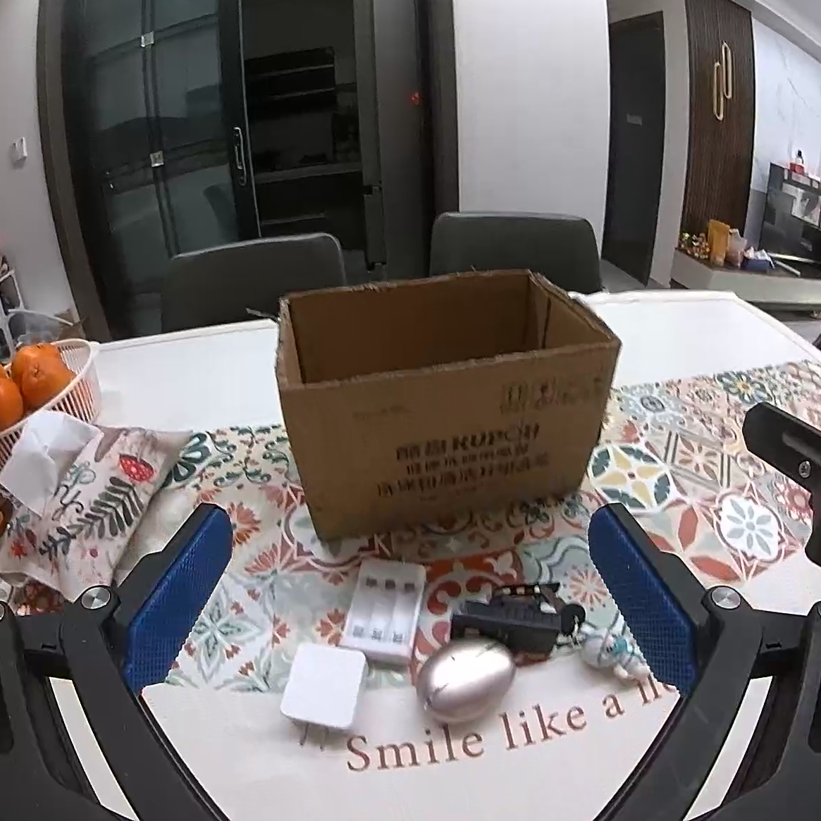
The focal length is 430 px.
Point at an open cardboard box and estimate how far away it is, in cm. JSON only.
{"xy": [445, 398], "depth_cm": 26.2}
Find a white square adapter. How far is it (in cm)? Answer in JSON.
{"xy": [321, 686], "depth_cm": 20.5}
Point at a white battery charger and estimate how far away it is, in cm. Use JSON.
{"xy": [385, 610], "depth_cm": 26.5}
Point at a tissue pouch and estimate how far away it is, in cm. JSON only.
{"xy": [77, 490], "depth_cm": 27.9}
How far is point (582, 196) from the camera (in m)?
1.437
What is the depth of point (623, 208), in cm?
303.2
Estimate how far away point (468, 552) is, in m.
0.312
